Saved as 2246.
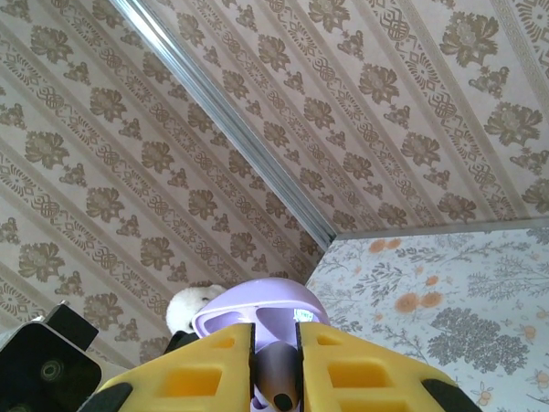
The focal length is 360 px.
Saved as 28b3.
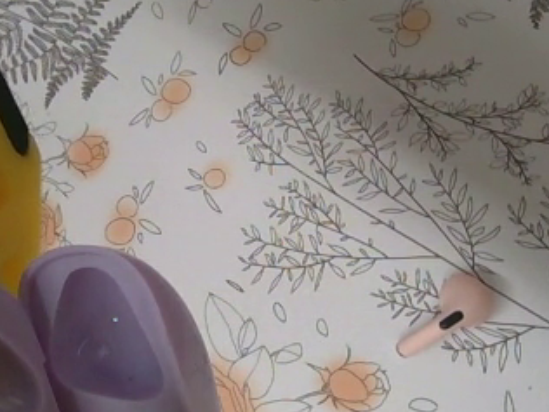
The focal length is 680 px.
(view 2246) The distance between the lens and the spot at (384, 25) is 489 mm.
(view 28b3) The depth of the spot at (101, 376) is 86 mm.
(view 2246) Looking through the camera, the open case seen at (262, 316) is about 105 mm away.
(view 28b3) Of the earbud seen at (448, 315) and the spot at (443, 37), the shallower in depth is the earbud seen at (448, 315).
